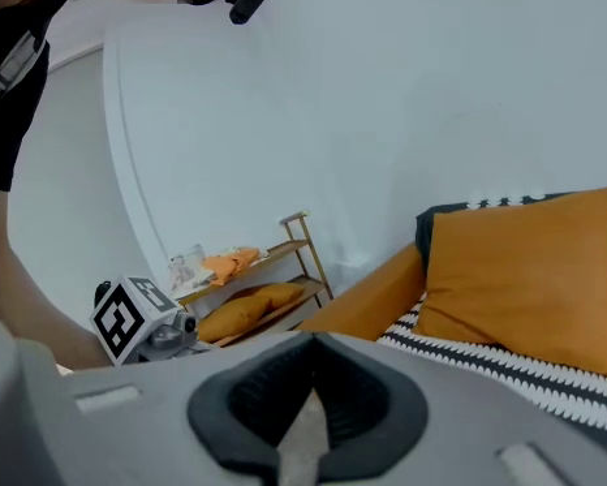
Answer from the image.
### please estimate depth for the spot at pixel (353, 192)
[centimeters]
About 98.9cm.

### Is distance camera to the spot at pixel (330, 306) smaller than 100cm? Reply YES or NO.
YES.

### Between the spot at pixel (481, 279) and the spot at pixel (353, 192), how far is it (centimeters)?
About 74.3cm.

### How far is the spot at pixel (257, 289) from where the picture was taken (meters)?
About 0.886m.

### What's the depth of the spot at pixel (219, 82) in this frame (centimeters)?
About 94.0cm.

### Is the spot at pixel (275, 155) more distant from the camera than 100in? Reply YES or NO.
NO.

